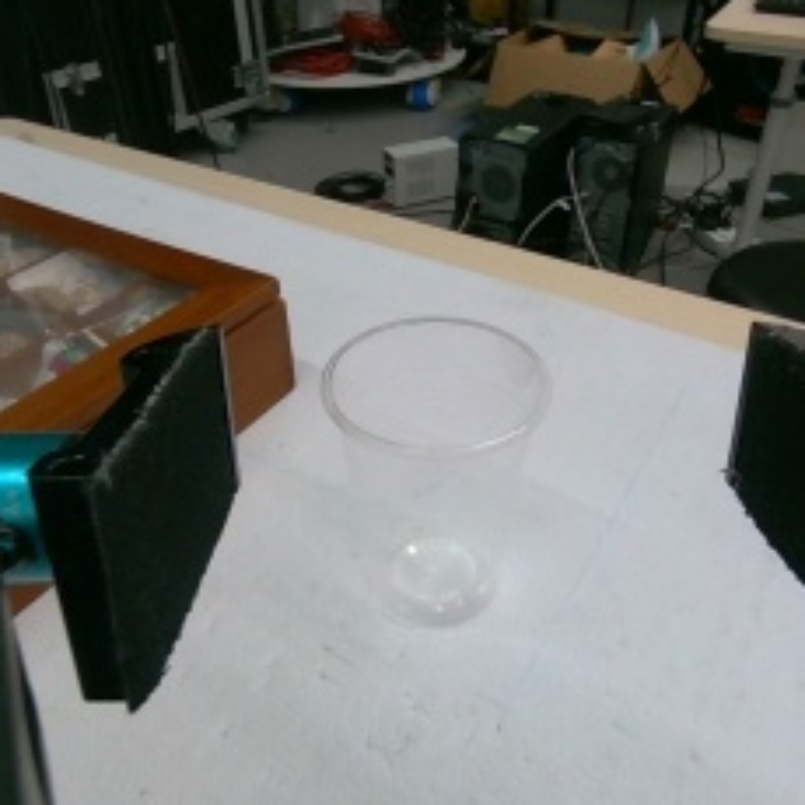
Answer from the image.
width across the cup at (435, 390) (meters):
0.056
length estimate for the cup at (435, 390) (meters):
0.099
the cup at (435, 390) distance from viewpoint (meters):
0.271
